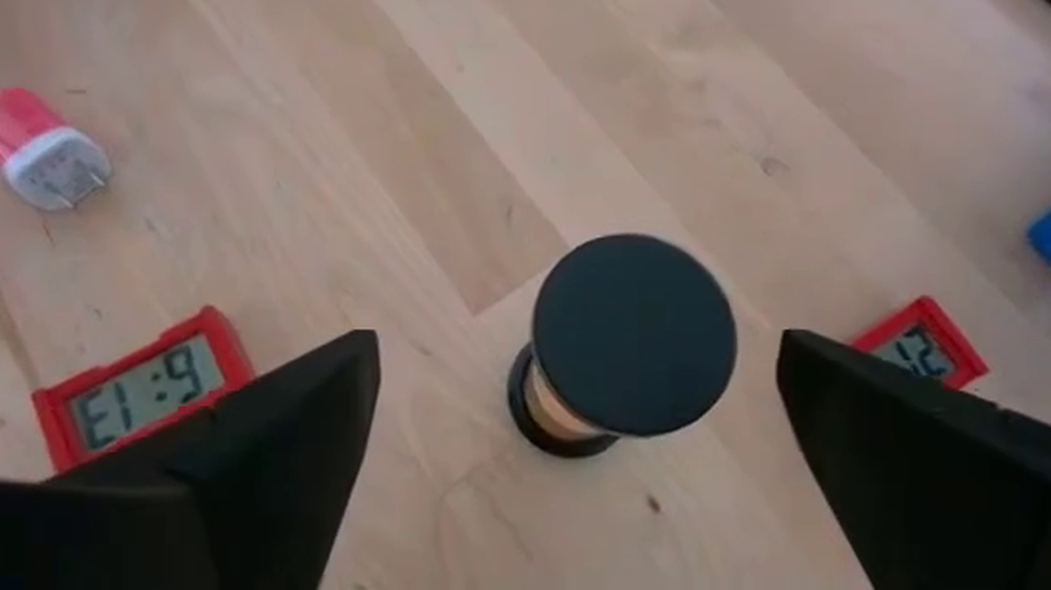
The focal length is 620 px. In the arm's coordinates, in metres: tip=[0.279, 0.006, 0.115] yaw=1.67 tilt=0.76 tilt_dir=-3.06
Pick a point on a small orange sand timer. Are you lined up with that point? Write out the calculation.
Small orange sand timer: pixel (632, 345)
Spot straight below the gripper: (566, 377)
Error right in the image ≈ 0.015 m
Error up in the image ≈ 0.007 m
Image right, in the arm's axes = (cos(yaw), sin(yaw)) = (cos(1.67), sin(1.67)) = (-0.099, 0.995)
Image up, in the arm's axes = (-sin(yaw), cos(yaw)) = (-0.995, -0.099)
Move = error right * image right + error up * image up = 0.015 * (-0.099, 0.995) + 0.007 * (-0.995, -0.099) = (-0.008, 0.014) m
New position = tip + move = (0.279, 0.006) + (-0.008, 0.014) = (0.271, 0.020) m
Length of the move = sqrt((-0.008)^2 + 0.014^2) = 0.016 m
Lined up (within 0.02 m)? 0.016 < 0.02, so yes
